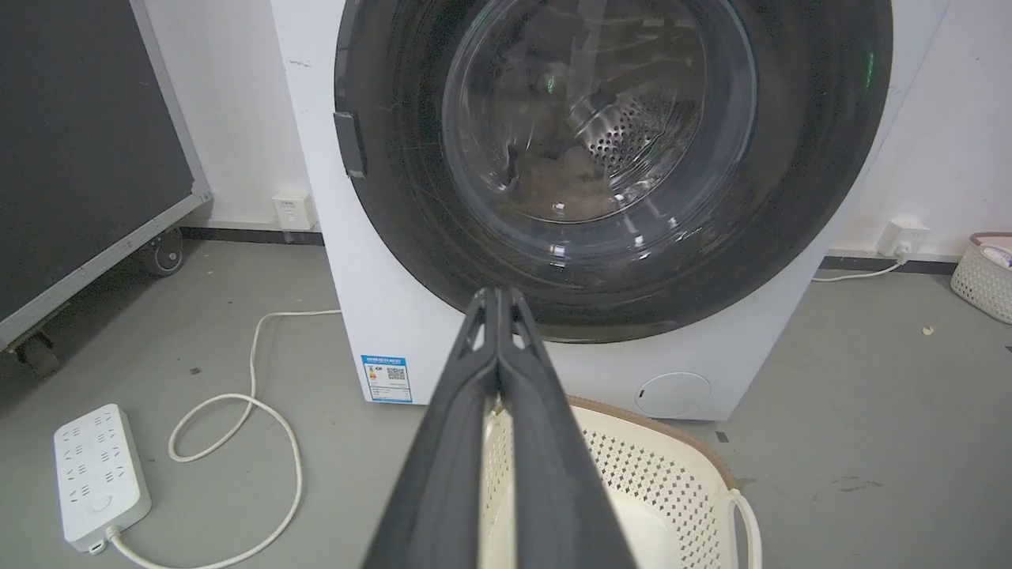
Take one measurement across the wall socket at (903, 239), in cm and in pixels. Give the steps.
Physical size ≈ 10.6 cm
Opposite edges: (885, 230), (919, 248)
Apparent size = √((919 − 885)² + (248 − 230)²) = 38 px
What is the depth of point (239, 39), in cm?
84.8
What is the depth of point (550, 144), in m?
0.445
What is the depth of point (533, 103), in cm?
41.9
